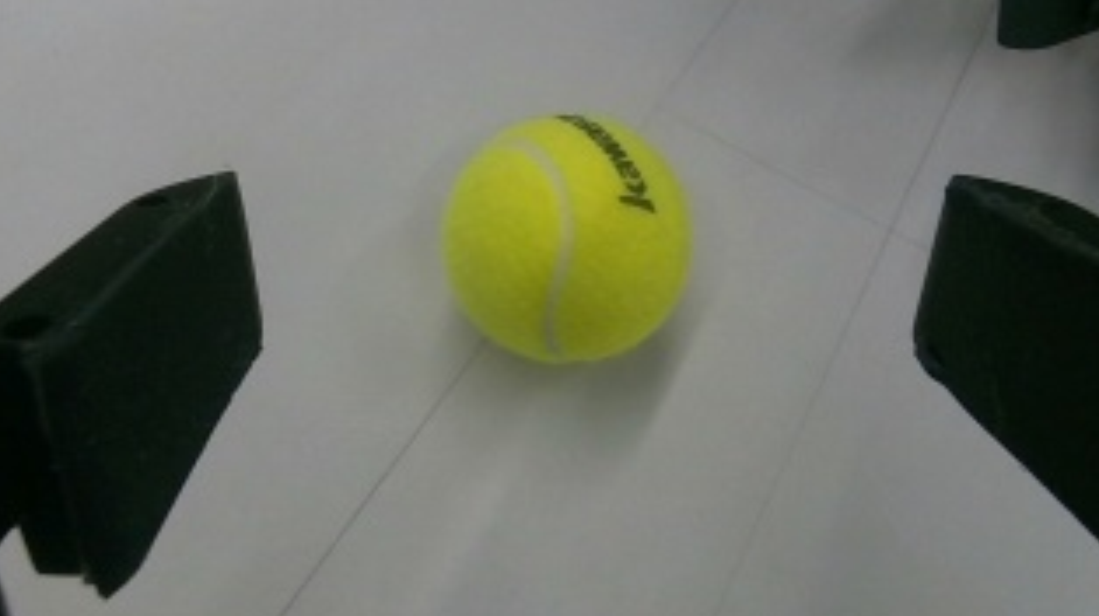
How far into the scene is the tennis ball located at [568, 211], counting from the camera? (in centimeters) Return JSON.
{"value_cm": 17.7}
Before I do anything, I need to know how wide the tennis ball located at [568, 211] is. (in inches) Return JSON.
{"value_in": 2.4}
